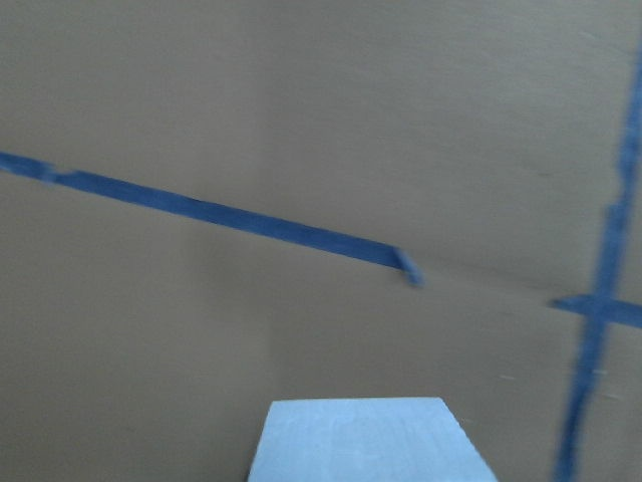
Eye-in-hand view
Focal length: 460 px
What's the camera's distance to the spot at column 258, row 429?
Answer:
About 0.219 meters from the camera.
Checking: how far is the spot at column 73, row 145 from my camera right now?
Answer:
Looks like 0.235 meters.
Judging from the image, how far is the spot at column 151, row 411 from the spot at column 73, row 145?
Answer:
That's roughly 0.139 meters.
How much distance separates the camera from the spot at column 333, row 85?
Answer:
Approximately 0.219 meters.
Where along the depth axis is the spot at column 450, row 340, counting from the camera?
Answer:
Somewhere near 0.209 meters.
